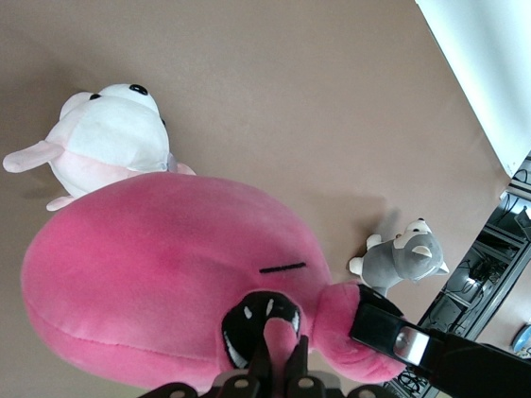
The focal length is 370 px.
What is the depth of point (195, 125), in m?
0.51
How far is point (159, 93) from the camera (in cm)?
46.9
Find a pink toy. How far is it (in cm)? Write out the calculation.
Position in the image: (158, 278)
Edge pixels: (22, 290), (329, 274)
Size in pixels = √((329 - 22)² + (290 - 274)²) = 307 px
True size ≈ 15.4 cm
Depth = focal length × true size / size in pixels = 370 × 15.4 / 307 = 18.6 cm
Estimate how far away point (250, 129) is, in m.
0.57
